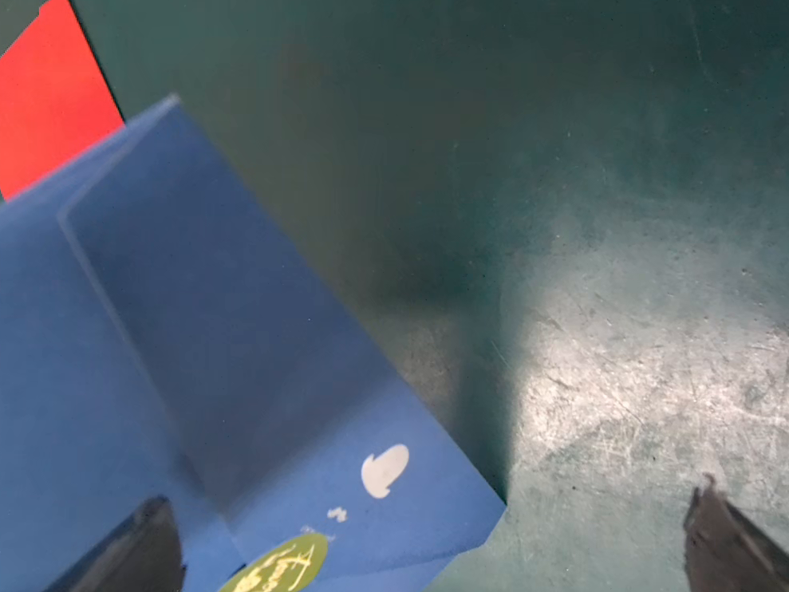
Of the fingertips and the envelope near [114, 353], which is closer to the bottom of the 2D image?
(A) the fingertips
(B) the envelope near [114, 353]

(A) the fingertips

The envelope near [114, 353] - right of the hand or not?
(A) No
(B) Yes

(A) No

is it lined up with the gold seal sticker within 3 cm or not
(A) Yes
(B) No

(B) No

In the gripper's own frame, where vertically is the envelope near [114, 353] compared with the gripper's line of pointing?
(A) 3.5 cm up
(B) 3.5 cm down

(A) 3.5 cm up

